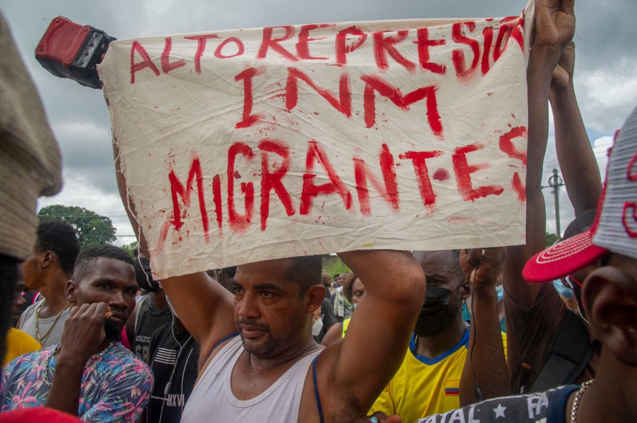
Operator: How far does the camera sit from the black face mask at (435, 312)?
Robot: Roughly 1.67 meters.
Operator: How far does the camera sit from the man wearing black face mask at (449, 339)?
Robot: Roughly 1.67 meters.
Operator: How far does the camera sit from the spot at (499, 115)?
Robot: Roughly 1.27 meters.
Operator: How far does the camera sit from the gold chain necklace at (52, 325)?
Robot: Roughly 2.03 meters.
